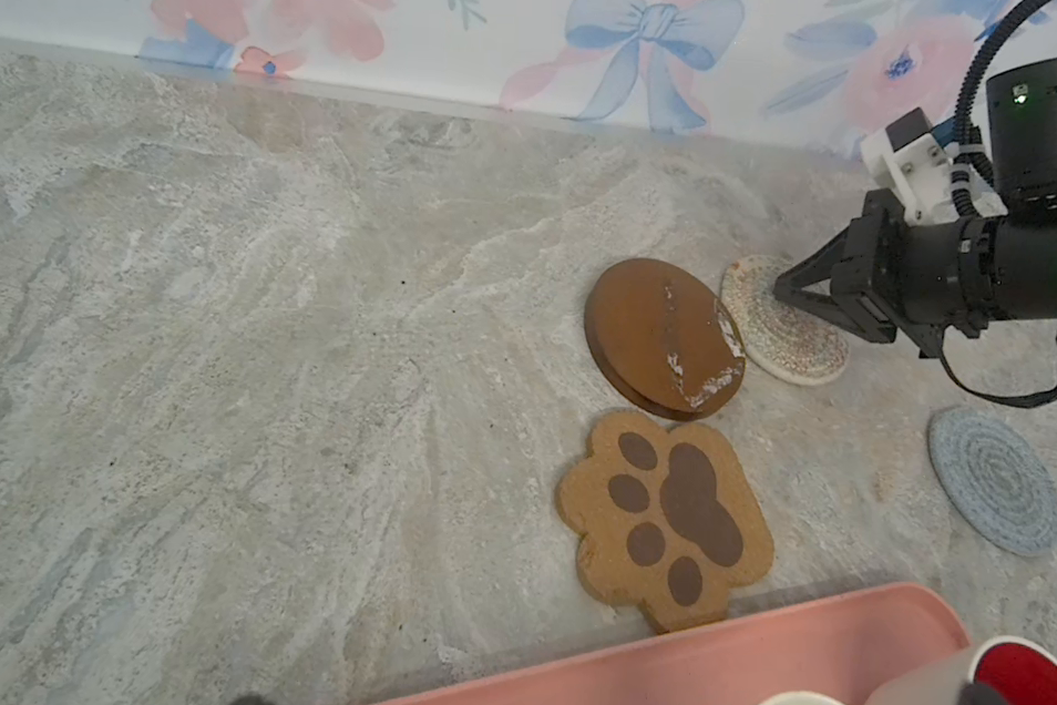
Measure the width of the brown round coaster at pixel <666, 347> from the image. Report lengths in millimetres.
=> around 104mm
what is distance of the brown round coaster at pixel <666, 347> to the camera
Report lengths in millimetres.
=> around 452mm
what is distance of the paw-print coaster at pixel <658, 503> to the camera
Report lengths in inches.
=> around 15.5in
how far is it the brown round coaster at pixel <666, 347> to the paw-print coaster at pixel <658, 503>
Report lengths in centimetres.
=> around 9.4cm
